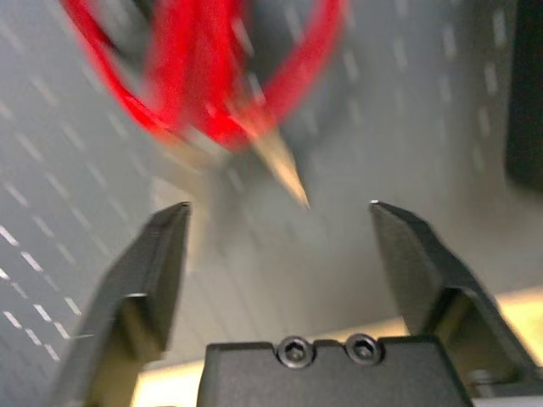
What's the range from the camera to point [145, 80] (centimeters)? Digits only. 17.0
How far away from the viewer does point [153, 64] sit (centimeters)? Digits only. 16.5
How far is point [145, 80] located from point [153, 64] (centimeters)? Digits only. 1.0
